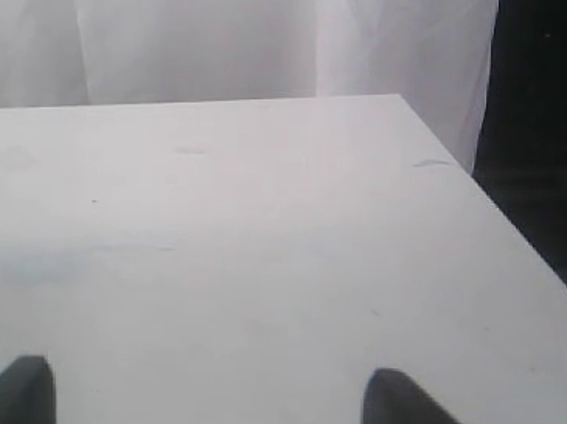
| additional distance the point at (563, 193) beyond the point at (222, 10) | 76.2 cm. |
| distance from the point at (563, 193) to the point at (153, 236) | 121.6 cm. |
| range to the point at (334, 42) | 83.7 cm. |
